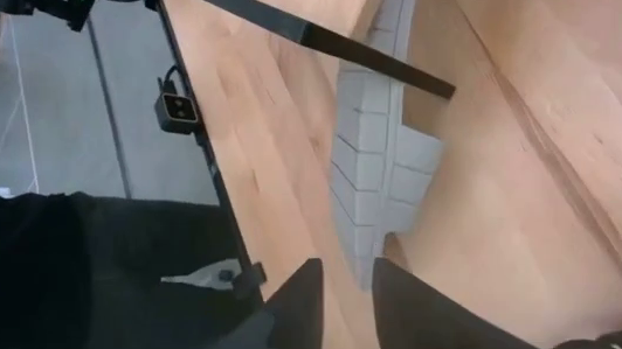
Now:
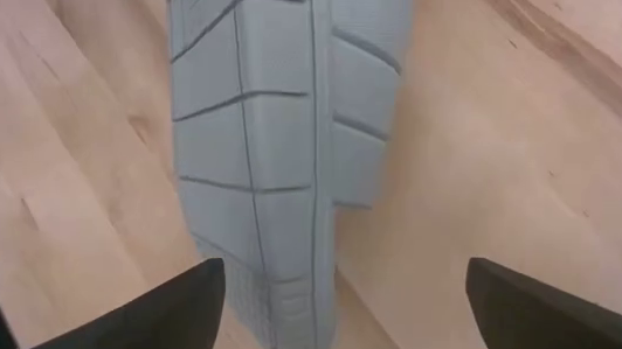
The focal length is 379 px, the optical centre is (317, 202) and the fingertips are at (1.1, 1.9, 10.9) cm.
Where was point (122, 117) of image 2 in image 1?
[305, 136]
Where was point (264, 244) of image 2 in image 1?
[358, 242]
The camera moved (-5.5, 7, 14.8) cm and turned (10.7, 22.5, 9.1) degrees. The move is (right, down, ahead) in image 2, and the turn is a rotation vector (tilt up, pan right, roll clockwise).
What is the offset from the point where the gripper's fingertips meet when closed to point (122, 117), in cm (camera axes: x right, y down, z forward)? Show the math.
Same point in image 1: (305, 136)
Lens distortion: small
Corrected for the turn = (305, 136) rotated by (-10.7, -22.5, -9.1) degrees = (142, 221)
Shift in y = 221 - 117 = 104 px
Pixels from centre = 221 - 202 = 19 px
Depth = (focal length · move down - pixels from centre · move ahead) / shift = (379 · 7 - 19 · 14.8) / 104 = (2653 - 281.2) / 104 = 2371.8 / 104 = 22.8 cm
Right of the camera ≈ -11.9 cm
Down from the camera ≈ -5.2 cm
From the fingertips = (right, down, depth) - fingertips = (-11.9, -5.2, 22.8) - (1.1, 1.9, 10.9) = (-13.0, -7.1, 11.9) cm
Would closing now pinch that exact spot? no
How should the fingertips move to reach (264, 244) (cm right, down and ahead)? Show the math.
Same point in image 1: (358, 242)
Lens distortion: small
Corrected for the turn = (358, 242) rotated by (-10.7, -22.5, -9.1) degrees = (217, 324)
Shift in y = 324 - 244 = 80 px
Pixels from centre = 324 - 202 = 122 px
Depth = (focal length · move down - pixels from centre · move ahead) / shift = (379 · 7 - 122 · 14.8) / 80 = (2653 - 1805.6) / 80 = 847.4 / 80 = 10.6 cm
Right of the camera = (x - centre x) · depth / focal length = (264 - 317) · 10.6 / 379 = -1.5 cm
Down from the camera = (y - centre y) · depth / focal length = (244 - 202) · 10.6 / 379 = 1.2 cm
From the fingertips = (right, down, depth) - fingertips = (-1.5, 1.2, 10.6) - (1.1, 1.9, 10.9) = (-2.6, -0.7, -0.3) cm
Would closing now pinch that exact spot? maybe
